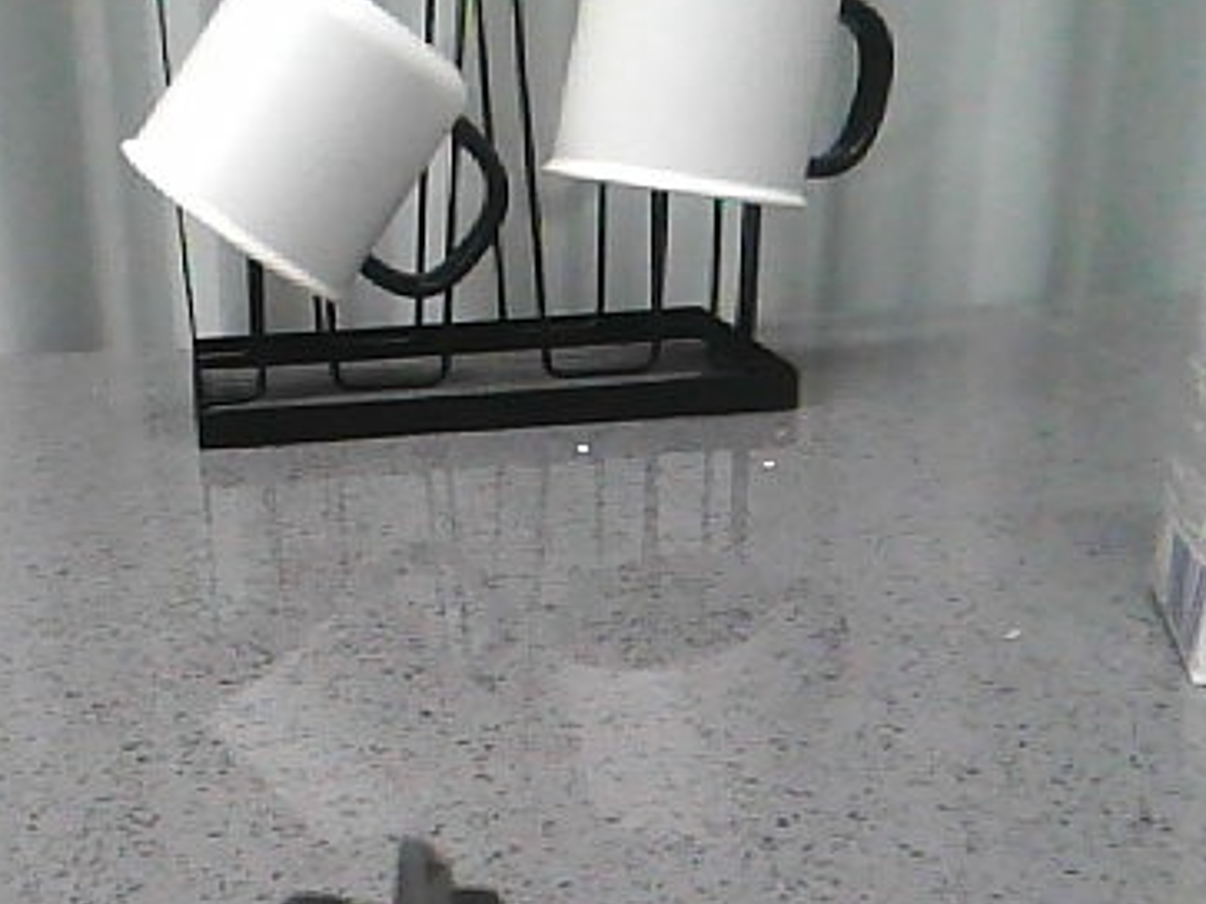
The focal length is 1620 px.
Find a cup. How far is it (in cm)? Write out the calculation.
Position in the image: (303, 114)
Edge pixels: (256, 258), (416, 37)
Size in pixels = √((416 - 256)² + (258 - 37)²) = 273 px
Physical size ≈ 8.6 cm
Distance from the camera = focal length · physical size / size in pixels = 1620 · 8.6 / 273 = 51.0 cm
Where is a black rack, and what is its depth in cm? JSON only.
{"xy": [237, 367], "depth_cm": 71.0}
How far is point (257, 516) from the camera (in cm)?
51.8
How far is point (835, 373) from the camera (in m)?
0.66
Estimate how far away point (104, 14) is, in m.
0.74
